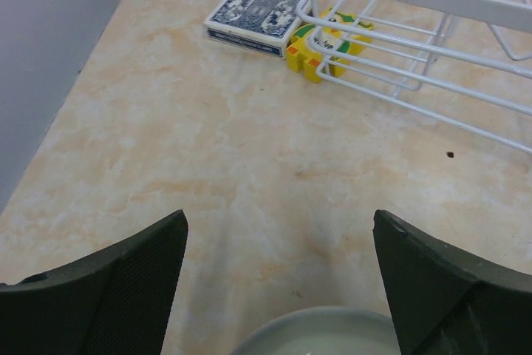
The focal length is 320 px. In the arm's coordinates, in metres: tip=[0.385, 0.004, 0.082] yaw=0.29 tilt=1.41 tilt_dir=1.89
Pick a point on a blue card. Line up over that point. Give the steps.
Blue card: at (253, 18)
Going straight down, the gripper lands at: (294, 259)
Error right in the image ≈ -0.031 m
Error up in the image ≈ 0.220 m
Image right, in the arm's axes = (cos(yaw), sin(yaw)) = (cos(0.29), sin(0.29)) = (0.958, 0.286)
Image up, in the arm's axes = (-sin(yaw), cos(yaw)) = (-0.286, 0.958)
Move = error right × image right + error up × image up = -0.031 × (0.958, 0.286) + 0.220 × (-0.286, 0.958) = (-0.093, 0.202) m
Goal = tip + move = (0.385, 0.004) + (-0.093, 0.202) = (0.292, 0.206) m
Distance to move = √((-0.093)² + 0.202²) = 0.222 m
Lined up to begin with (within 0.02 m)? 0.222 ≥ 0.02, so no
